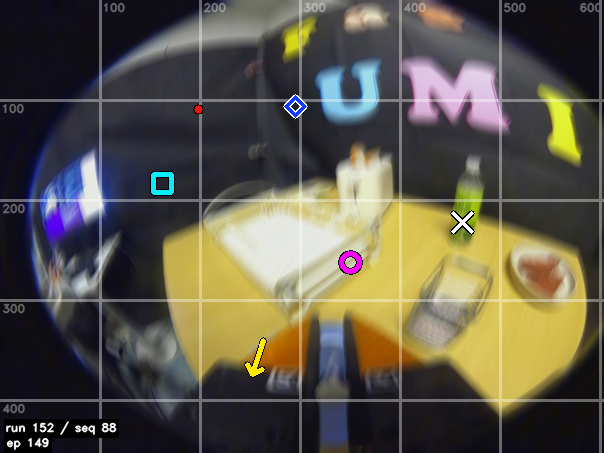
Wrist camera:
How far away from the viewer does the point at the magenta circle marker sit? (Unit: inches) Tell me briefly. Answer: Its depth is about 15.0 inches.
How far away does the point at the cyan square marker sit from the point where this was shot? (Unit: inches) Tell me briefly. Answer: It's about 32.4 inches away.
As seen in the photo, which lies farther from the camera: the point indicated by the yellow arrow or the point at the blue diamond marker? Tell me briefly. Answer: It would be the point at the blue diamond marker.
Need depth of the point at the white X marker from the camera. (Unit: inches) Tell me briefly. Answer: Close to 13.5 inches.
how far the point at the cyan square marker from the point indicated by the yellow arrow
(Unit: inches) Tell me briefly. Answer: That's roughly 41.7 inches.
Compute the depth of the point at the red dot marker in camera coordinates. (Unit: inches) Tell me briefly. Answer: I'd say 31.0 inches.
